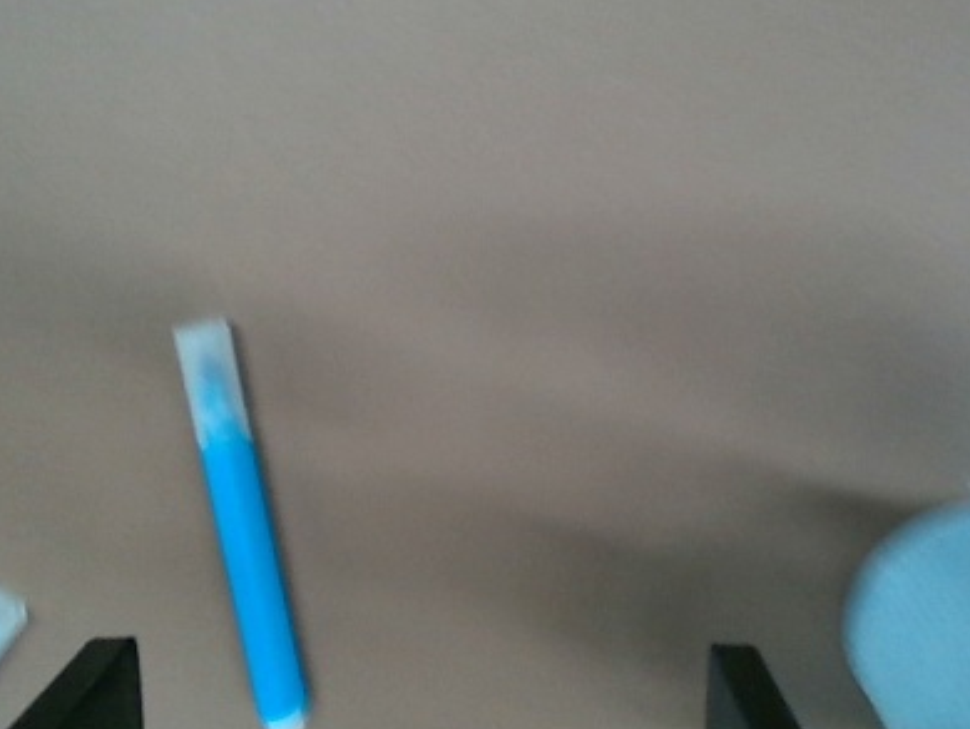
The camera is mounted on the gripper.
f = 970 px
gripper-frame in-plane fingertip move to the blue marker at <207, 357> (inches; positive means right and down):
[-2.8, -1.4]
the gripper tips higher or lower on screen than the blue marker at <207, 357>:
lower
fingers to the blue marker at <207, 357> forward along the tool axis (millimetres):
119
